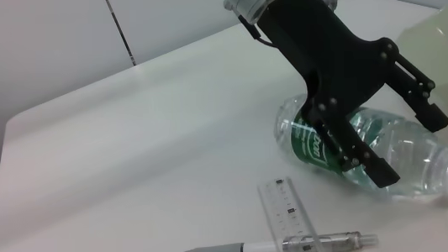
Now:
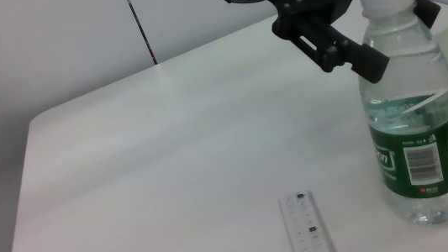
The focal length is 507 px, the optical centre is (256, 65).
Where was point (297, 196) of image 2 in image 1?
[276, 182]
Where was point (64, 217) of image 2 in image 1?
[41, 209]
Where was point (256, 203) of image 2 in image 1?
[236, 190]
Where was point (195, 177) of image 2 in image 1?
[175, 168]
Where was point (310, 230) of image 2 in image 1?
[289, 212]
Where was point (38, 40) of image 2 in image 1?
[16, 40]
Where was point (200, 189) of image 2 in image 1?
[180, 179]
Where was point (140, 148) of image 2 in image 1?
[119, 143]
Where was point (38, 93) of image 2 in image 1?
[15, 94]
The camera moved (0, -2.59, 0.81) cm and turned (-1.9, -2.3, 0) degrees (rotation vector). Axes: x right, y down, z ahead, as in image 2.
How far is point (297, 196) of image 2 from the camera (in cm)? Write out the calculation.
Same point in image 1: (276, 182)
Lens distortion: small
Corrected for the turn = (276, 182) rotated by (1.9, 2.3, 0) degrees = (296, 165)
Parallax in y = 165 − 196 = -31 px
Pixels from centre = 165 − 65 = 100 px
Depth = (focal length × move down − pixels from centre × move ahead) ÷ parallax = (507 × (-2.59) − 100 × 0.81) ÷ (-31) = (-1313.13 − 81) ÷ (-31) = -1394.13 ÷ (-31) = 45.0 cm
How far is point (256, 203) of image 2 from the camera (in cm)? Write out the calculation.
Same point in image 1: (236, 190)
Lens distortion: small
Corrected for the turn = (236, 190) rotated by (1.9, 2.3, 0) degrees = (256, 172)
Parallax in y = 172 − 203 = -31 px
Pixels from centre = 172 − 65 = 107 px
Depth = (focal length × move down − pixels from centre × move ahead) ÷ parallax = (507 × (-2.59) − 107 × 0.81) ÷ (-31) = (-1313.13 − 86.67) ÷ (-31) = -1399.8 ÷ (-31) = 45.2 cm
